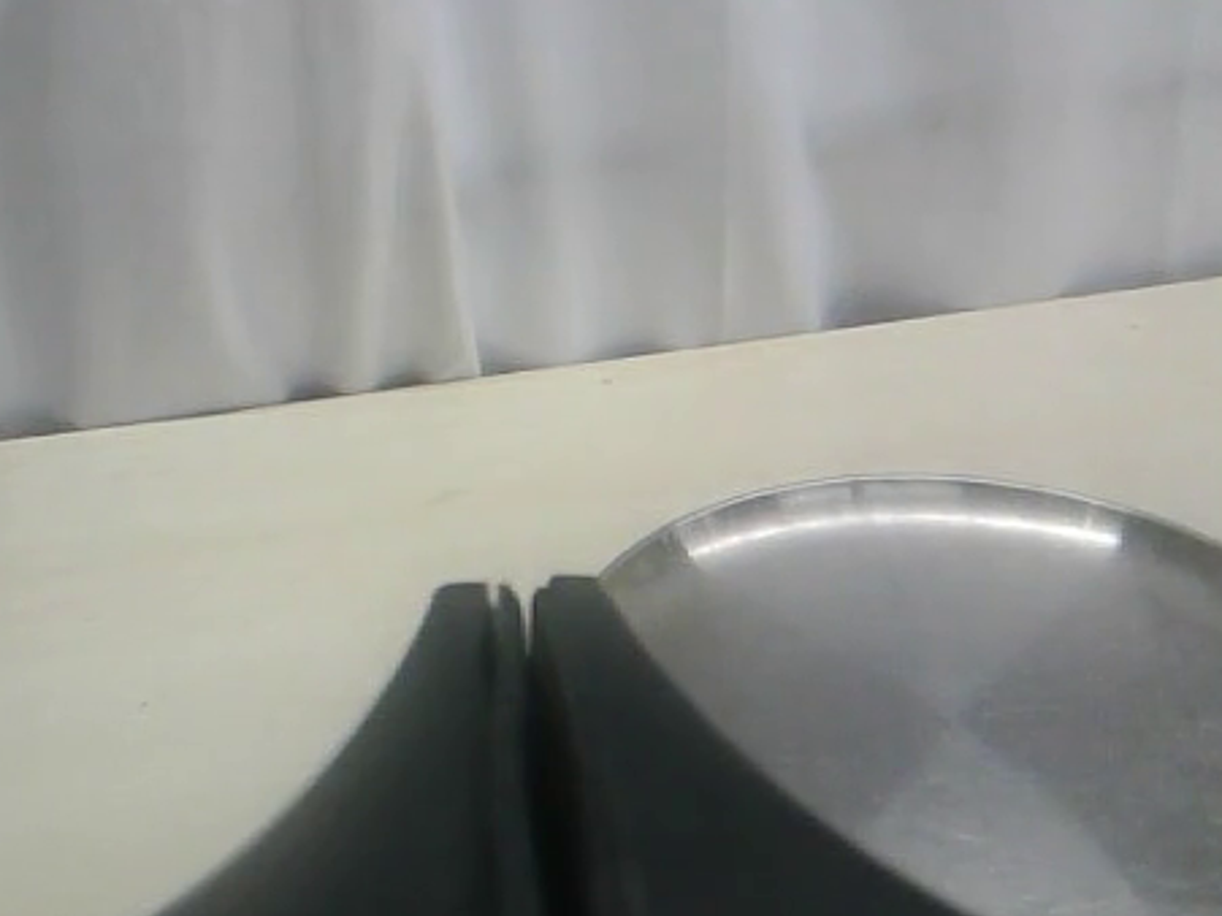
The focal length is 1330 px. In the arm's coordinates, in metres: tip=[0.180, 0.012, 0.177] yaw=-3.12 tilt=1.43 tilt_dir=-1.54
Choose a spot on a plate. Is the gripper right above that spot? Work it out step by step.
Plate: at (1009, 687)
Going straight down, the gripper lands: below the image
Gap right in the image ≈ 0.149 m
Gap up in the image ≈ 0.246 m
Image right, in the arm's axes = (cos(yaw), sin(yaw)) = (cos(-3.12), sin(-3.12)) = (-1.000, -0.022)
Image up, in the arm's axes = (-sin(yaw), cos(yaw)) = (0.022, -1.000)
Move = gap right × image right + gap up × image up = 0.149 × (-1.000, -0.022) + 0.246 × (0.022, -1.000) = (-0.144, -0.249) m
Goal = tip + move = (0.180, 0.012) + (-0.144, -0.249) = (0.036, -0.237) m
Length of the move = √((-0.144)² + (-0.249)²) = 0.288 m
Lined up (within 0.02 m)? 0.288 ≥ 0.02, so no
